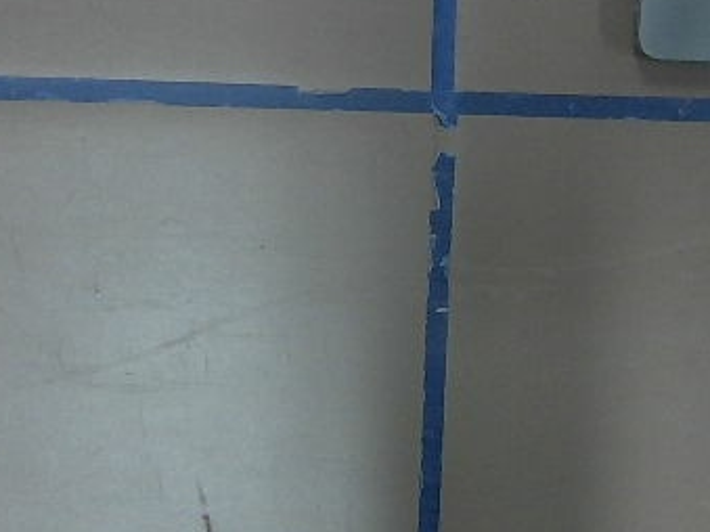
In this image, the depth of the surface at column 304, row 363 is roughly 17.4 in.
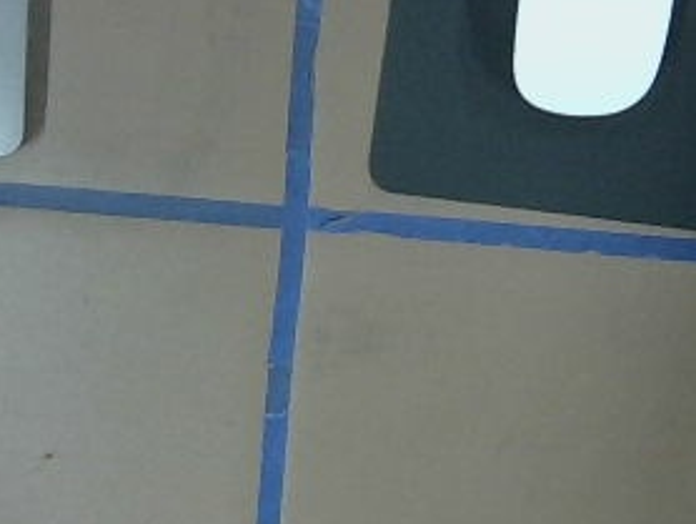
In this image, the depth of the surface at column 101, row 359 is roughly 19.0 in.
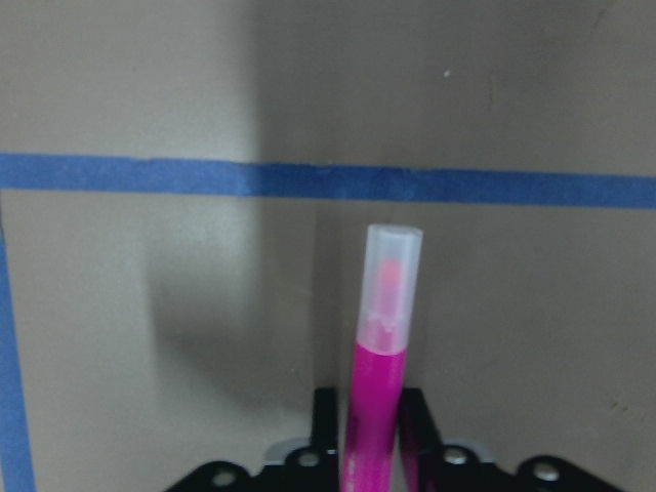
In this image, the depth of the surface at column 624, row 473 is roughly 6.8 in.
